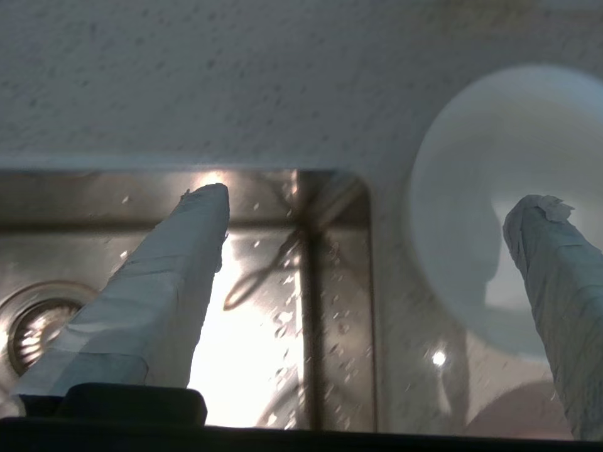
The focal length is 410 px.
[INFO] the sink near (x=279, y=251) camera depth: 15.9 in
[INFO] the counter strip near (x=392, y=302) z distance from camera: 8.2 in
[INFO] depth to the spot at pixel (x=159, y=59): 8.2 in
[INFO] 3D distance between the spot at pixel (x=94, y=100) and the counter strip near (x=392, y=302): 7.1 in
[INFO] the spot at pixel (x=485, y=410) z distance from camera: 8.0 in
